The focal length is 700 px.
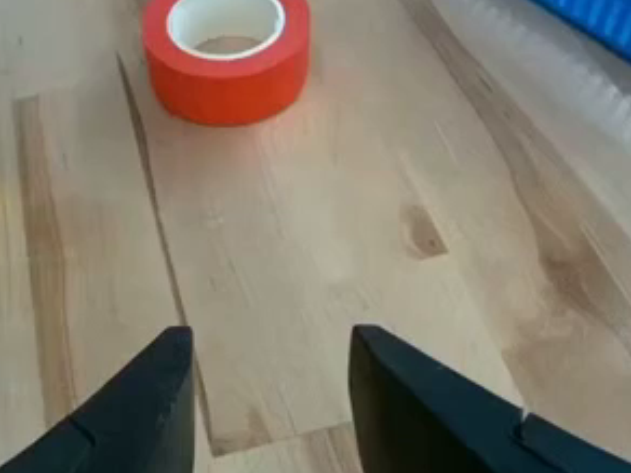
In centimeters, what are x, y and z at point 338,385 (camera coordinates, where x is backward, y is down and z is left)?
(-20.2, 4.2, -0.6)

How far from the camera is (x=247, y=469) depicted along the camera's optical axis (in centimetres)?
18.7

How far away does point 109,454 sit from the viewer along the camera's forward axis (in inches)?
2.58

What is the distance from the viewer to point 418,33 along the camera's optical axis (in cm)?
28.9

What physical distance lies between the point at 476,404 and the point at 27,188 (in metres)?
0.20

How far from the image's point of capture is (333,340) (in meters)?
0.21

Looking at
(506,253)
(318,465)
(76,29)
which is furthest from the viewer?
(76,29)

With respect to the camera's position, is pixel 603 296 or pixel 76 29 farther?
pixel 76 29

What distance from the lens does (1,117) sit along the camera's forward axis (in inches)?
10.00

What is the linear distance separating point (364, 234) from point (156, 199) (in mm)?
71

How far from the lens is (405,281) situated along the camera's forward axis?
0.22m

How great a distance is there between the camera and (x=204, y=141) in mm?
252

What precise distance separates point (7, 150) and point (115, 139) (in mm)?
40

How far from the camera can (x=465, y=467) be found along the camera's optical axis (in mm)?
76

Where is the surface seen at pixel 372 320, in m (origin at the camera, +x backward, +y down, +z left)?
(-0.215, 0.025, -0.016)

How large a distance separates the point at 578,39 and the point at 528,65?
0.084ft

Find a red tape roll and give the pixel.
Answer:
[225,44]

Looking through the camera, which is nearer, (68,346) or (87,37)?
(68,346)
